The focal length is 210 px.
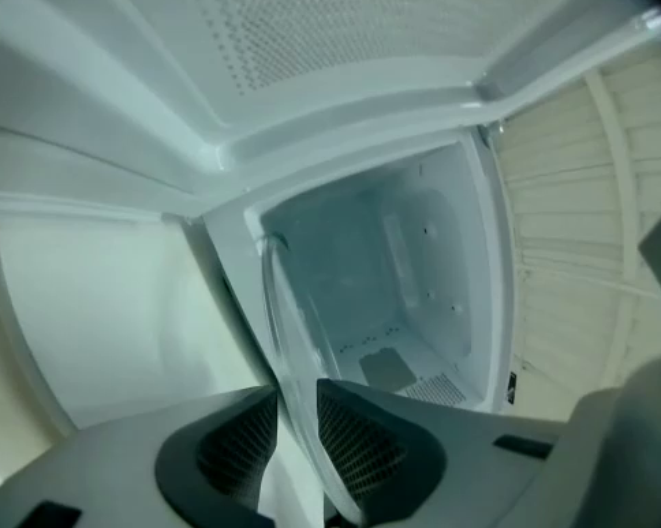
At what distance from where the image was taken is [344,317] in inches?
16.98

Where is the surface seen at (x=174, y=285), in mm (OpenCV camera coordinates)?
(-90, 11, 99)

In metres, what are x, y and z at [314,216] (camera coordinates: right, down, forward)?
(-0.028, -0.091, 0.388)

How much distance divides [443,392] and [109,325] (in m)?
0.345

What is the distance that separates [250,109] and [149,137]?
0.126 feet

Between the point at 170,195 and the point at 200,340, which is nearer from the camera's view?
the point at 170,195

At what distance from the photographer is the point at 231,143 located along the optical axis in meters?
0.077

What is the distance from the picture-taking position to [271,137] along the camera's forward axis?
0.276ft

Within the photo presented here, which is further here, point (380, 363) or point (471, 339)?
point (380, 363)

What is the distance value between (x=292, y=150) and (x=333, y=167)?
0.044 metres

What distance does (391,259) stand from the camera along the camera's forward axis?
41.4 cm

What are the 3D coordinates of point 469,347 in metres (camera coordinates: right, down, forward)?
(0.177, 0.099, 0.228)

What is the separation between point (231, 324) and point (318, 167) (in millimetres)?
136

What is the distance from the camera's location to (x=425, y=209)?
249 millimetres

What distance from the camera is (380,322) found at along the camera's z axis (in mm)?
447

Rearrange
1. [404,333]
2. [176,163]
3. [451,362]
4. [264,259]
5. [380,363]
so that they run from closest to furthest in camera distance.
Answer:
1. [176,163]
2. [264,259]
3. [451,362]
4. [380,363]
5. [404,333]

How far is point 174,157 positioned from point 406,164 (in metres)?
0.236

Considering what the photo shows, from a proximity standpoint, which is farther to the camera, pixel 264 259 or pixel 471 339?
pixel 471 339

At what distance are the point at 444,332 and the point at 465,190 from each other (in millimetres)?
212

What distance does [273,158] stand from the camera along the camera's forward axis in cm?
9.5

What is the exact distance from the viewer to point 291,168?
113 millimetres

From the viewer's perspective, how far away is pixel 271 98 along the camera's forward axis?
6.5 centimetres

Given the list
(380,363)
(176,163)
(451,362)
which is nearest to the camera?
(176,163)
